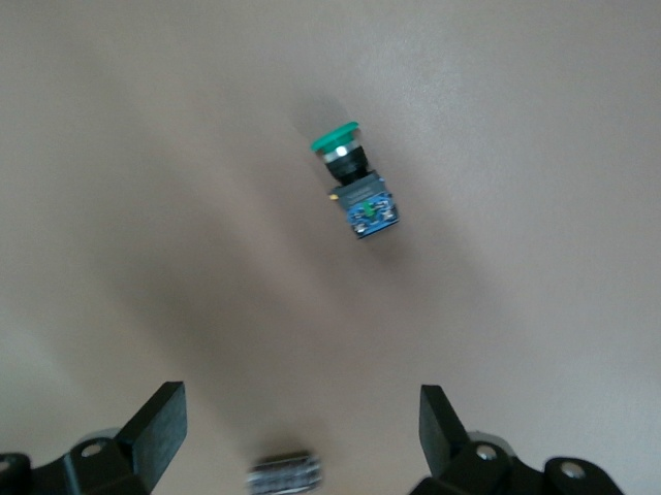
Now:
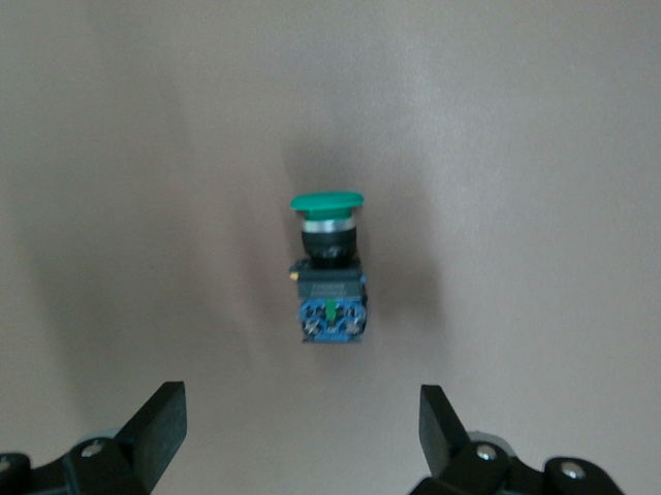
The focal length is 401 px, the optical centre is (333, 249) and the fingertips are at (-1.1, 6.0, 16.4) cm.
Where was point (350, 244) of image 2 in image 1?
[362, 158]
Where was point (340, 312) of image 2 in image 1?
[375, 207]
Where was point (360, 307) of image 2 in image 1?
[388, 198]
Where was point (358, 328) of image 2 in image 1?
[393, 213]
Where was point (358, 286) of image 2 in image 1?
[380, 184]
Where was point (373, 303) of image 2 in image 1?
[396, 196]
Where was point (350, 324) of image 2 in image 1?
[385, 212]
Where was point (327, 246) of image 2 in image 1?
[346, 165]
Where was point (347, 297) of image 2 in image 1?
[375, 194]
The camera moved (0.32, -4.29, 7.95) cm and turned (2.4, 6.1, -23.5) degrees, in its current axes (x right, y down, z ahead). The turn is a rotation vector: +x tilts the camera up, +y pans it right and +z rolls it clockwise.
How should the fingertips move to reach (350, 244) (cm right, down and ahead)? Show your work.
Match in image 1: (362, 158)
Lens distortion: small
Without the rotation = (362, 158) rotated by (-2.4, -6.1, 23.5) degrees = (350, 186)
Parallax in y = 186 - 244 = -58 px
Pixels from centre = 186 - 249 = -63 px
Depth = (focal length * move down - pixels from centre * move ahead) / parallax = (401 * (-4.29) - (-63) * 7.95) / (-58) = (-1720.29 - (-500.85)) / (-58) = -1219.44 / (-58) = 21.0 cm
Right of the camera = (x - centre x) * depth / focal length = (350 - 333) * 21.0 / 401 = 0.9 cm
Down from the camera = (y - centre y) * depth / focal length = (244 - 249) * 21.0 / 401 = -0.3 cm
Offset = (right, down, depth) - fingertips = (0.9, -0.3, 21.0) - (-1.1, 6.0, 16.4) = (2.0, -6.3, 4.6) cm
Between the fingers? no
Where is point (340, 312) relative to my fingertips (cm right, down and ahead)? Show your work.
Match in image 1: (375, 207)
Lens distortion: small
Without the rotation = (375, 207) rotated by (-2.4, -6.1, 23.5) degrees = (343, 235)
Parallax in y = 235 - 312 = -77 px
Pixels from centre = 235 - 249 = -14 px
Depth = (focal length * move down - pixels from centre * move ahead) / parallax = (401 * (-4.29) - (-14) * 7.95) / (-77) = (-1720.29 - (-111.3)) / (-77) = -1608.99 / (-77) = 20.9 cm
Right of the camera = (x - centre x) * depth / focal length = (340 - 333) * 20.9 / 401 = 0.4 cm
Down from the camera = (y - centre y) * depth / focal length = (312 - 249) * 20.9 / 401 = 3.3 cm
Offset = (right, down, depth) - fingertips = (0.4, 3.3, 20.9) - (-1.1, 6.0, 16.4) = (1.5, -2.7, 4.5) cm
Between the fingers? no
